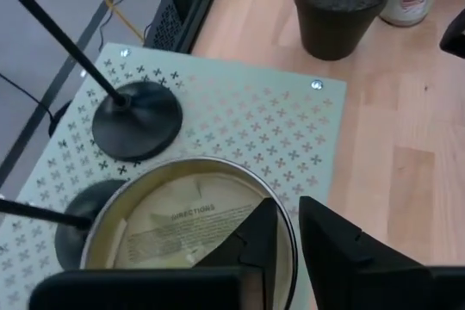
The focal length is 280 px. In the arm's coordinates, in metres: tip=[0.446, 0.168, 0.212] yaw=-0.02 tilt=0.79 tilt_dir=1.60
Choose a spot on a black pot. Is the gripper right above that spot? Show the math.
Black pot: at (332, 28)
Where the gripper would land: (281, 259)
Error right in the image ≈ 0.068 m
Error up in the image ≈ 0.245 m
Image right, in the arm's axes = (cos(yaw), sin(yaw)) = (cos(-0.02), sin(-0.02)) = (1.000, -0.020)
Image up, in the arm's axes = (-sin(yaw), cos(yaw)) = (0.020, 1.000)
Move = error right * image right + error up * image up = 0.068 * (1.000, -0.020) + 0.245 * (0.020, 1.000) = (0.073, 0.244) m
Target = tip + move = (0.446, 0.168) + (0.073, 0.244) = (0.519, 0.412) m
Distance to move = sqrt(0.073^2 + 0.244^2) = 0.255 m
Lined up (within 0.02 m)? 0.255 >= 0.02, so no
